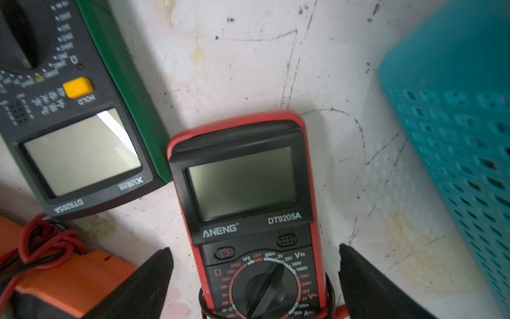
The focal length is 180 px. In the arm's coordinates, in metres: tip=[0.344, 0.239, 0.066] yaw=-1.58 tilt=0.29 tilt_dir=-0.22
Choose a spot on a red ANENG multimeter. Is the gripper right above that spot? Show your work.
Red ANENG multimeter: pixel (248, 190)
Going straight down, the gripper lands at: (252, 239)
Offset right in the image ≈ -0.002 m
Offset up in the image ≈ 0.030 m
Image right, in the arm's axes = (cos(yaw), sin(yaw)) = (cos(-1.58), sin(-1.58)) = (-0.009, -1.000)
Image up, in the arm's axes = (-sin(yaw), cos(yaw)) = (1.000, -0.009)
Move = offset right * image right + offset up * image up = -0.002 * (-0.009, -1.000) + 0.030 * (1.000, -0.009) = (0.030, 0.002) m
Target = tip + move = (0.344, 0.239) + (0.030, 0.002) = (0.374, 0.241) m
Distance to move = sqrt(0.030^2 + 0.002^2) = 0.030 m
Lined up (within 0.02 m)? 0.030 >= 0.02, so no
